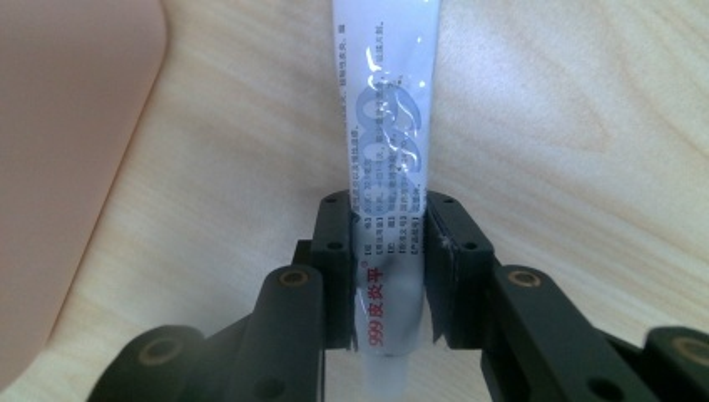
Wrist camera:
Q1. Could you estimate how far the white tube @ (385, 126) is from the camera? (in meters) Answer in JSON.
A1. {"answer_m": 0.075}

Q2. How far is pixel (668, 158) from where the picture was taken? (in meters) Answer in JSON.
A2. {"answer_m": 0.103}

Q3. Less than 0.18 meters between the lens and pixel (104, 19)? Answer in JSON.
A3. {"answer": true}

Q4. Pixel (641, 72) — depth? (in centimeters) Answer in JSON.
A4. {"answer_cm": 9.7}

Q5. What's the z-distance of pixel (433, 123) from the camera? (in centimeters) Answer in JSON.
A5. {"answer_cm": 10.4}

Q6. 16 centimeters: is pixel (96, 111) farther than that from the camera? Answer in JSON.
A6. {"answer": false}

